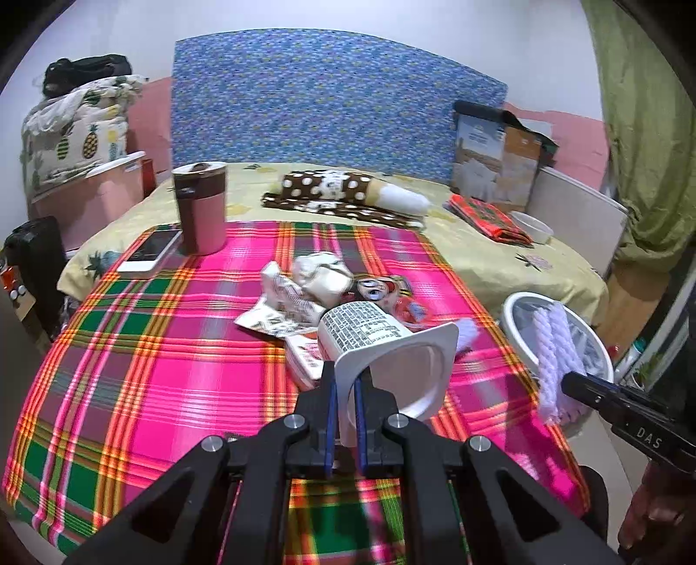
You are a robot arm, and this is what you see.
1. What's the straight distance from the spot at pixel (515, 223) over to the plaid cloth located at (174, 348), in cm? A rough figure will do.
132 cm
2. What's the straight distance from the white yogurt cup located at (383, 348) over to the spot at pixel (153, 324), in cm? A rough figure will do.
27 cm
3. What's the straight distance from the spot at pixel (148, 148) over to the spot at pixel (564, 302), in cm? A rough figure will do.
207 cm
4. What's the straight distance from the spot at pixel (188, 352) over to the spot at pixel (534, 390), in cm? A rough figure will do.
37 cm
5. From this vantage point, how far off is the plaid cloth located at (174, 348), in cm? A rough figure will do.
23 cm
